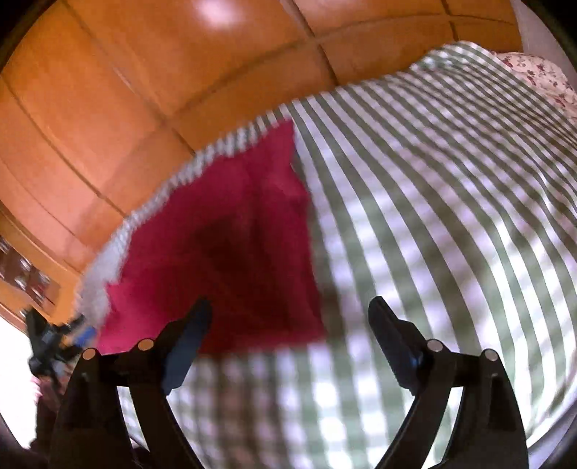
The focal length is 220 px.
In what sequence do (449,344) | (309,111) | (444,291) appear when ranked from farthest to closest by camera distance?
1. (309,111)
2. (444,291)
3. (449,344)

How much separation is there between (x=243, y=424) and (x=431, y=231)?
0.234m

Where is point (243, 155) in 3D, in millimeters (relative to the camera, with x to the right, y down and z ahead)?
(-70, -125, 333)

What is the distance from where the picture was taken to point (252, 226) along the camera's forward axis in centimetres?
24.4

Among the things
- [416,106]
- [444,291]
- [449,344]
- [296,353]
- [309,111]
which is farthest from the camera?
[309,111]

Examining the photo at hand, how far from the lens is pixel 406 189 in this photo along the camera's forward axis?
0.200 meters

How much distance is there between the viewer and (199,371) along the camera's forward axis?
188 mm

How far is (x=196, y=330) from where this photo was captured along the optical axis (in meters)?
0.089

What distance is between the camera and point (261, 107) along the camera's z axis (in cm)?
46.8

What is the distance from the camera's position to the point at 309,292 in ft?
0.599

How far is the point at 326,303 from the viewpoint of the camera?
0.574ft

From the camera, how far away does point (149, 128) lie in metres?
0.454

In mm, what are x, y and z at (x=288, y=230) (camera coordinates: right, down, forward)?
(0, -4, 220)

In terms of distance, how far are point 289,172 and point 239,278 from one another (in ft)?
0.451

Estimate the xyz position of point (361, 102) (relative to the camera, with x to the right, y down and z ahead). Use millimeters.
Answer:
(129, -234, 329)

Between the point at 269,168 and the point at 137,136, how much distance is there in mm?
465

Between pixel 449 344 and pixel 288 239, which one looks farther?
pixel 288 239

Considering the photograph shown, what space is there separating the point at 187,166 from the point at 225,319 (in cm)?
43.8

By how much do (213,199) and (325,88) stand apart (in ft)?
1.244

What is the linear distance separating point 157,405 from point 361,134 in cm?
34.7

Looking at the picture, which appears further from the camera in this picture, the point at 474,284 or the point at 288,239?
the point at 288,239

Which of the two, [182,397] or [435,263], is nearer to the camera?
[435,263]

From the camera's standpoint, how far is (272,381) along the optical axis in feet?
0.509
